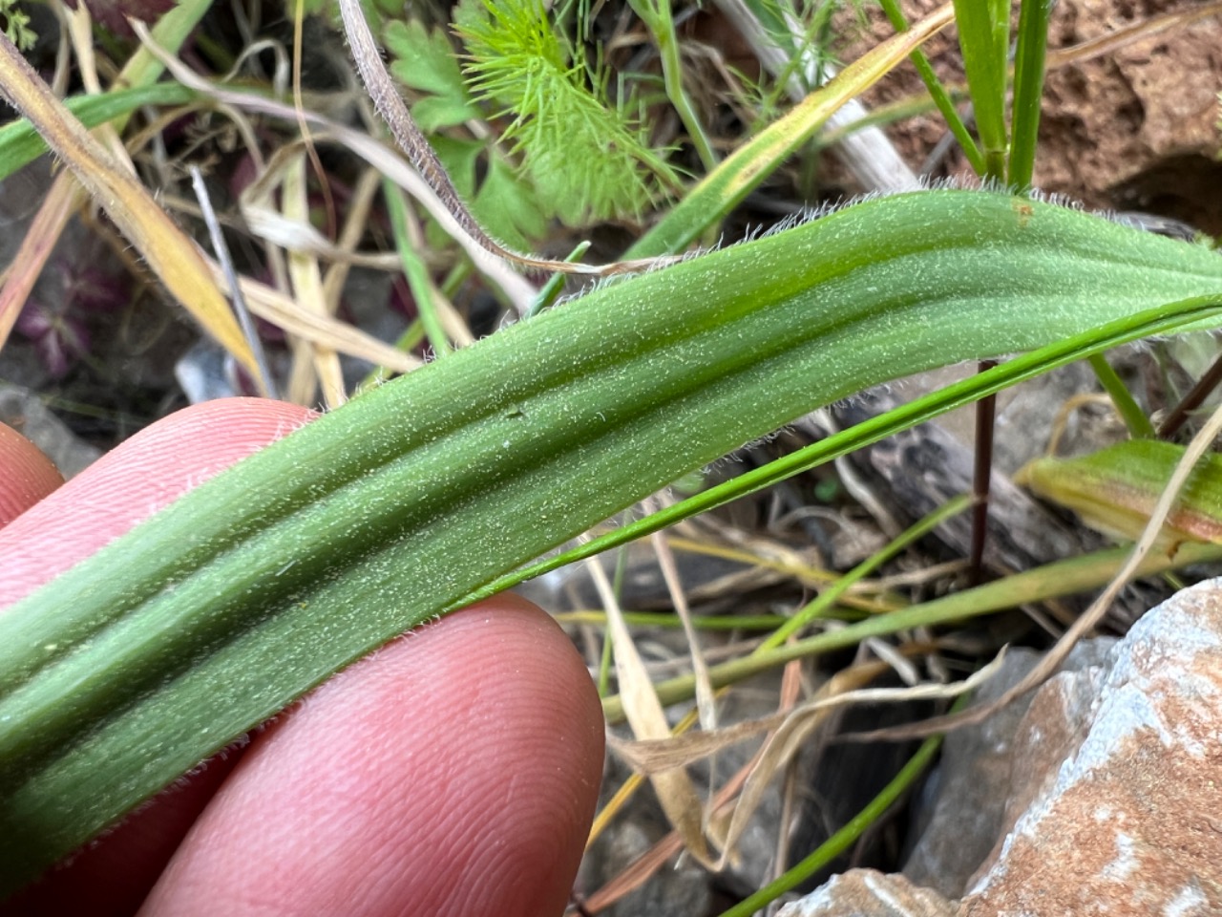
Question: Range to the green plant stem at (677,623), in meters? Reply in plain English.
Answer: The distance between the lens and the green plant stem at (677,623) is 0.089 meters.

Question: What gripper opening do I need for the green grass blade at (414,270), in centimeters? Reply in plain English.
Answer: In reality, the green grass blade at (414,270) is 0.2 centimeters wide.

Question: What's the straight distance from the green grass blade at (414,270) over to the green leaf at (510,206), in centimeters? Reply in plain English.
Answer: In the real scene, the green grass blade at (414,270) and the green leaf at (510,206) are separated by 1.2 centimeters, point to point.

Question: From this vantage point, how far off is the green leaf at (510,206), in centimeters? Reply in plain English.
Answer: From the viewpoint of this photo, the green leaf at (510,206) is 8.5 centimeters away.

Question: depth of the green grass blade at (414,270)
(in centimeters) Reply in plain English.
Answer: From the lens, the green grass blade at (414,270) is about 9.2 centimeters away.

